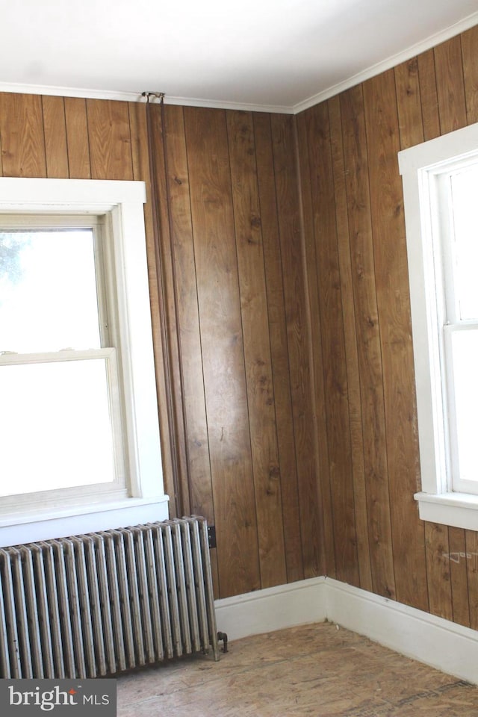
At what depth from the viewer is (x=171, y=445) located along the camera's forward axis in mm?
3895

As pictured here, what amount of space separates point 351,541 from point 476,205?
1787mm

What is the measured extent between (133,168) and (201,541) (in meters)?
1.83

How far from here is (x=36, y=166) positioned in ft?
11.8

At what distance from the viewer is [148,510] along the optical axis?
3789 millimetres

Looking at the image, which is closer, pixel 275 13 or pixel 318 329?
pixel 275 13

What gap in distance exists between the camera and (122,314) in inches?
149

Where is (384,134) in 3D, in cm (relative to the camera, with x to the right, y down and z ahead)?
(67, -104, 363)

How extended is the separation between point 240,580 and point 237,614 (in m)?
0.17

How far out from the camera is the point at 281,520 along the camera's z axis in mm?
4164

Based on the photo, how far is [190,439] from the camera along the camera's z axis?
394 cm

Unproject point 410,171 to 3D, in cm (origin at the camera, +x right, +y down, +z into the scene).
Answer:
(76, -83, 347)

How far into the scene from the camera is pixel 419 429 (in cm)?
351

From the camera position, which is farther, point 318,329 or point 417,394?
point 318,329

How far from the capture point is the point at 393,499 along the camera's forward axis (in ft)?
12.1

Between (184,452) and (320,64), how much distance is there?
196 cm

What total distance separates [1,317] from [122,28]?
141cm

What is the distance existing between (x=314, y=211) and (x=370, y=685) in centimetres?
233

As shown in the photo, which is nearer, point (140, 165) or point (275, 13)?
point (275, 13)

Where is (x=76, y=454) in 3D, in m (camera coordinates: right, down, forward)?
(-0.78, 0.46, 3.75)

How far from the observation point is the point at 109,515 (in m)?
3.70
